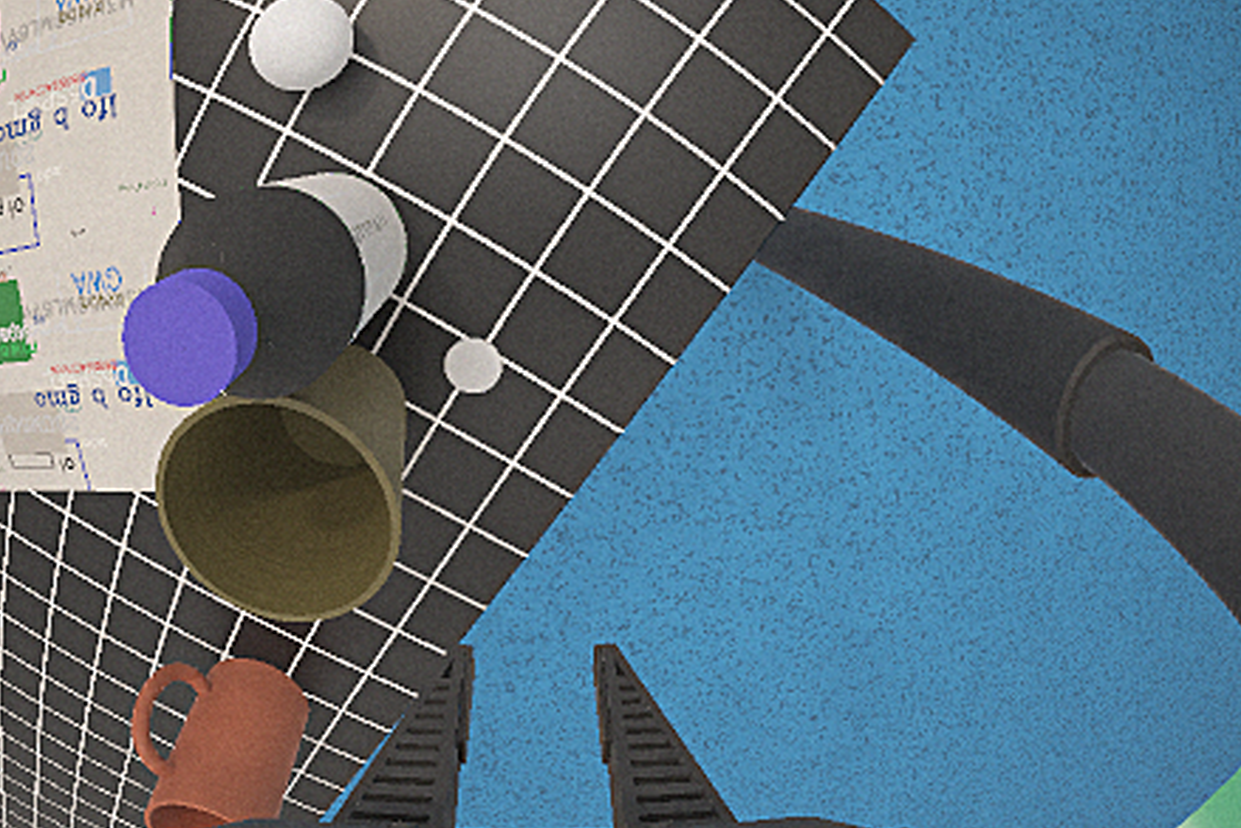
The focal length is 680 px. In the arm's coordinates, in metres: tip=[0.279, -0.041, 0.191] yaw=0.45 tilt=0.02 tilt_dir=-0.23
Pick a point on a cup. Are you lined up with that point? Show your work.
Cup: at (292, 493)
Going straight down, the gripper lands at: (528, 382)
Error right in the picture ≈ -0.104 m
Error up in the picture ≈ -0.036 m
Picture right, in the arm's axes = (cos(yaw), sin(yaw)) = (cos(0.45), sin(0.45)) = (0.900, 0.435)
Picture up, in the arm's axes = (-sin(yaw), cos(yaw)) = (-0.435, 0.900)
Move = error right · picture right + error up · picture up = -0.104 · (0.900, 0.435) + (-0.036) · (-0.435, 0.900) = (-0.078, -0.078) m
New position = tip + move = (0.279, -0.041) + (-0.078, -0.078) = (0.201, -0.119) m
Distance to move = √((-0.078)² + (-0.078)²) = 0.110 m
Lined up (within 0.02 m)? 0.110 ≥ 0.02, so no
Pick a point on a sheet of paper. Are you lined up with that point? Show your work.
Sheet of paper: at (35, 196)
Going straight down, the gripper lands at: (528, 382)
Error right in the picture ≈ -0.235 m
Error up in the picture ≈ 0.110 m
Picture right, in the arm's axes = (cos(yaw), sin(yaw)) = (cos(0.45), sin(0.45)) = (0.900, 0.435)
Picture up, in the arm's axes = (-sin(yaw), cos(yaw)) = (-0.435, 0.900)
Move = error right · picture right + error up · picture up = -0.235 · (0.900, 0.435) + 0.110 · (-0.435, 0.900) = (-0.259, -0.003) m
New position = tip + move = (0.279, -0.041) + (-0.259, -0.003) = (0.020, -0.044) m
Distance to move = √((-0.259)² + (-0.003)²) = 0.259 m
Lined up (within 0.02 m)? 0.259 ≥ 0.02, so no
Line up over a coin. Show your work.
Coin: at (473, 365)
Going straight down, the gripper lands at: (528, 382)
Error right in the picture ≈ -0.024 m
Error up in the picture ≈ 0.010 m
Picture right, in the arm's axes = (cos(yaw), sin(yaw)) = (cos(0.45), sin(0.45)) = (0.900, 0.435)
Picture up, in the arm's axes = (-sin(yaw), cos(yaw)) = (-0.435, 0.900)
Move = error right · picture right + error up · picture up = -0.024 · (0.900, 0.435) + 0.010 · (-0.435, 0.900) = (-0.026, -0.001) m
New position = tip + move = (0.279, -0.041) + (-0.026, -0.001) = (0.253, -0.042) m
Distance to move = √((-0.026)² + (-0.001)²) = 0.026 m
Lined up to begin with (within 0.02 m)? 0.026 ≥ 0.02, so no
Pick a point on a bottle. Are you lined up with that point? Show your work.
Bottle: at (267, 286)
Going straight down, the gripper lands at: (528, 382)
Error right in the picture ≈ -0.064 m
Error up in the picture ≈ 0.073 m
Picture right, in the arm's axes = (cos(yaw), sin(yaw)) = (cos(0.45), sin(0.45)) = (0.900, 0.435)
Picture up, in the arm's axes = (-sin(yaw), cos(yaw)) = (-0.435, 0.900)
Move = error right · picture right + error up · picture up = -0.064 · (0.900, 0.435) + 0.073 · (-0.435, 0.900) = (-0.089, 0.038) m
New position = tip + move = (0.279, -0.041) + (-0.089, 0.038) = (0.190, -0.003) m
Distance to move = √((-0.089)² + 0.038²) = 0.097 m
Lined up (within 0.02 m)? 0.097 ≥ 0.02, so no
